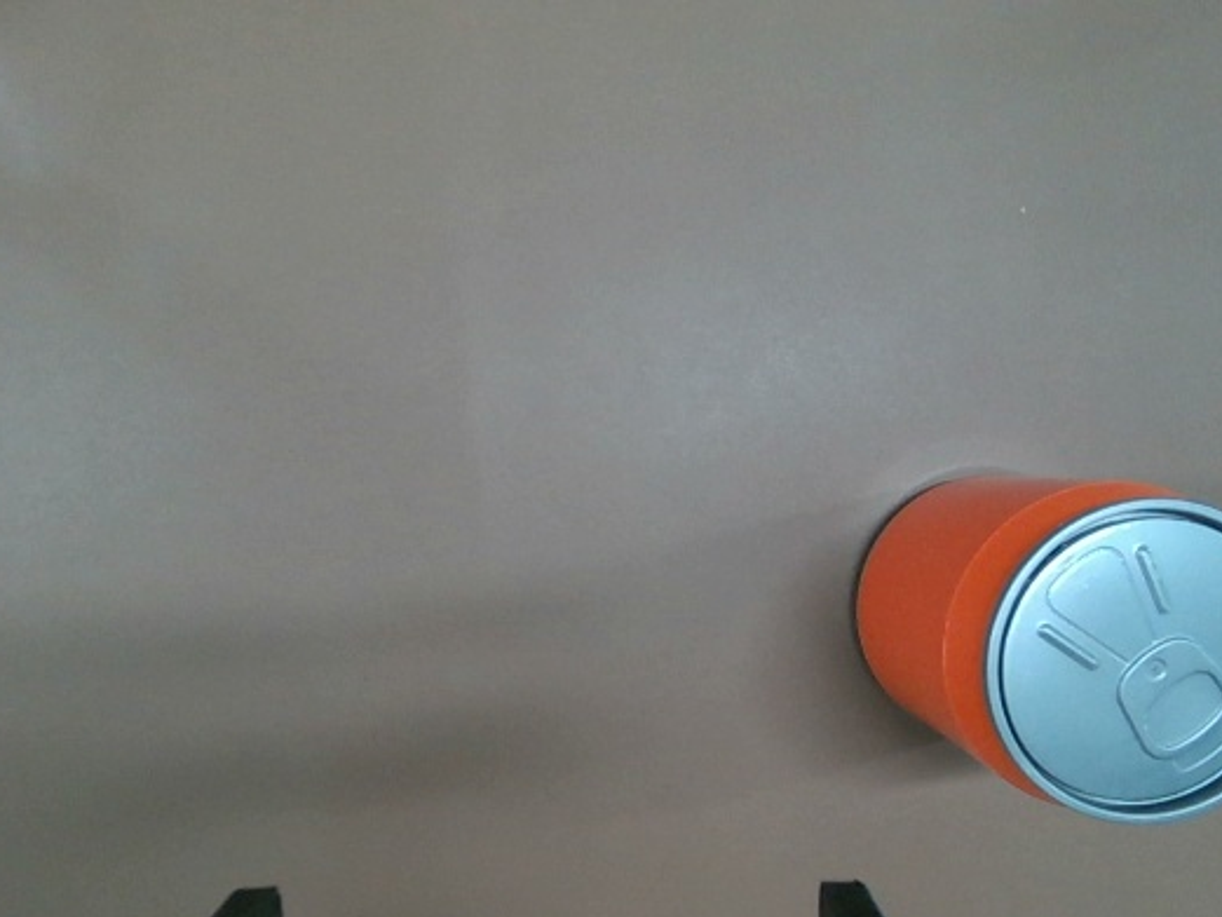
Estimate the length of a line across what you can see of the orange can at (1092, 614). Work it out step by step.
Physical size ≈ 16.4 cm
Opposite edges: (1022, 790), (1144, 485)
Apparent size = √((1144 - 1022)² + (790 - 485)²) = 328 px
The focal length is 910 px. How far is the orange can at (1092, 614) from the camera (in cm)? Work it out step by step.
Depth = focal length × physical size / apparent size = 910 × 16.4 / 328 = 45.5 cm
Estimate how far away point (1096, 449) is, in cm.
63.7
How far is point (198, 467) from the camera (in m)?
0.634
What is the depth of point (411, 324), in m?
0.623
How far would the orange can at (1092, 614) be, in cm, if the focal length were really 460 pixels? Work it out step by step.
Depth = focal length × physical size / apparent size = 460 × 16.4 / 328 = 23.0 cm
